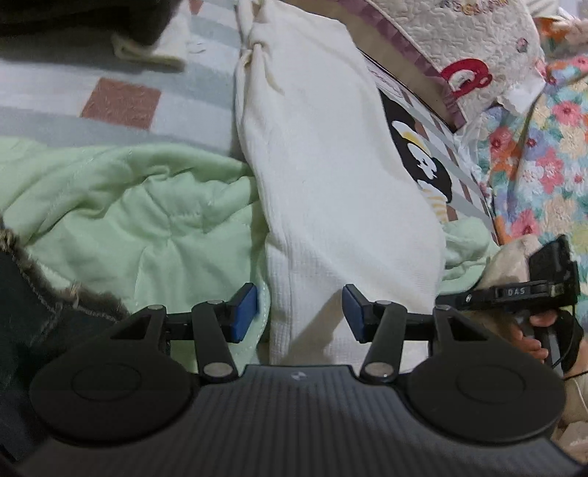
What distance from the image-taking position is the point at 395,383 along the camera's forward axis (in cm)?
6.1

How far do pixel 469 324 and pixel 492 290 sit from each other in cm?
22.0

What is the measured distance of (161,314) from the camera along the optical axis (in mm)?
87

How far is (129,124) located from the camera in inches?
7.59

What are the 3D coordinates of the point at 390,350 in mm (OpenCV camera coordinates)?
(27, 33, 72)

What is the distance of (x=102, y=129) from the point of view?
17.6 cm

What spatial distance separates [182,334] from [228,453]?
0.058 metres

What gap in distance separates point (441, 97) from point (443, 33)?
0.838ft

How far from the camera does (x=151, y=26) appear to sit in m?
0.171

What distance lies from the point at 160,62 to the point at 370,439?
1.079 feet

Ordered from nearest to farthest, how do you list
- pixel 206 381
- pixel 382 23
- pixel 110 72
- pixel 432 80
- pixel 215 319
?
pixel 206 381 < pixel 215 319 < pixel 110 72 < pixel 382 23 < pixel 432 80

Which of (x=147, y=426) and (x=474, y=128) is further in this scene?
(x=474, y=128)

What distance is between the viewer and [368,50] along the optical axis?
61.5 cm

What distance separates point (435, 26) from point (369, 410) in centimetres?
86.5

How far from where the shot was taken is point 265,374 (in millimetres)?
63

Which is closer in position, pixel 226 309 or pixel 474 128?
pixel 226 309

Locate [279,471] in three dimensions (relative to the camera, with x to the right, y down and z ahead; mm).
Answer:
(-3, 41, 35)

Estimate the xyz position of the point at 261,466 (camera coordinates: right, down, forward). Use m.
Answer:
(-0.006, 0.041, 0.036)

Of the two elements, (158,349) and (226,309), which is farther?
(226,309)

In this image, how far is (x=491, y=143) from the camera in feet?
2.765

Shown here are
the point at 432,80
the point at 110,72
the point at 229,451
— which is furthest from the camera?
the point at 432,80

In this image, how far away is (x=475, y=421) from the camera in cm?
4.0
